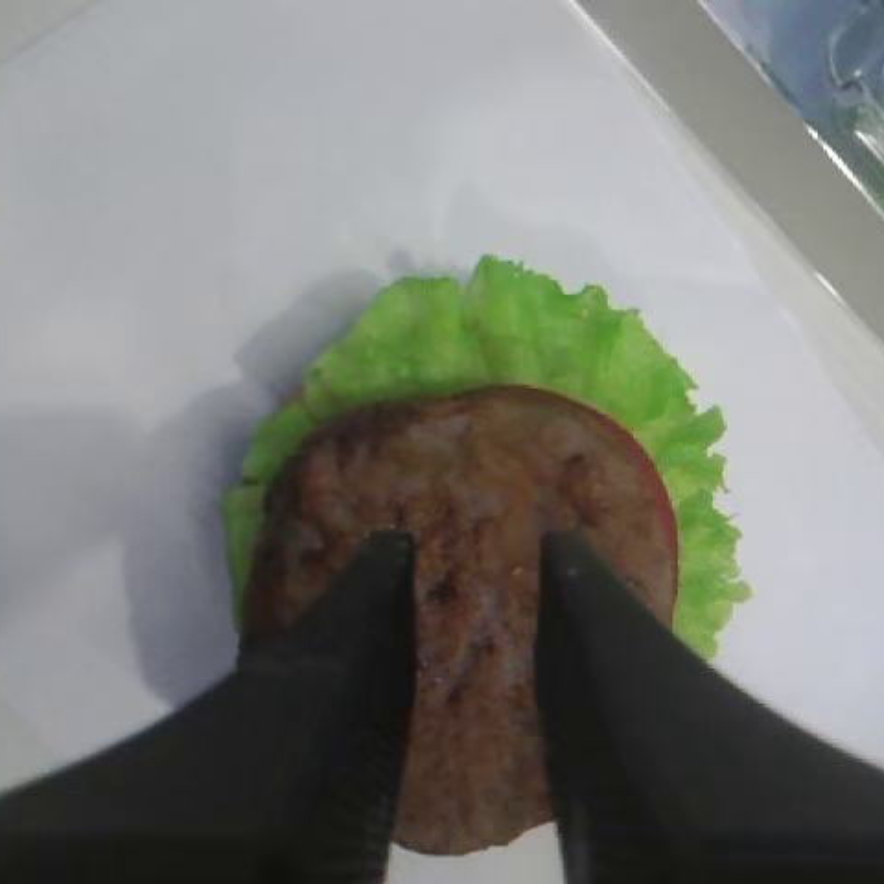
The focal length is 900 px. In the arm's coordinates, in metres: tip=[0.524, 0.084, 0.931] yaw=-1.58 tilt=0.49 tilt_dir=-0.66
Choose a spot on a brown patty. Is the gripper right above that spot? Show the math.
Brown patty: pixel (472, 555)
Spot straight below the gripper: (364, 527)
Gap right in the image ≈ 0.012 m
Gap up in the image ≈ -0.001 m
Image right, in the arm's axes = (cos(yaw), sin(yaw)) = (cos(-1.58), sin(-1.58)) = (-0.009, -1.000)
Image up, in the arm's axes = (-sin(yaw), cos(yaw)) = (1.000, -0.009)
Move = gap right · image right + gap up · image up = 0.012 · (-0.009, -1.000) + (-0.001) · (1.000, -0.009) = (-0.001, -0.012) m
Goal = tip + move = (0.524, 0.084) + (-0.001, -0.012) = (0.523, 0.072) m
Distance to move = √((-0.001)² + (-0.012)²) = 0.012 m
Lined up (within 0.02 m)? 0.012 < 0.02, so yes
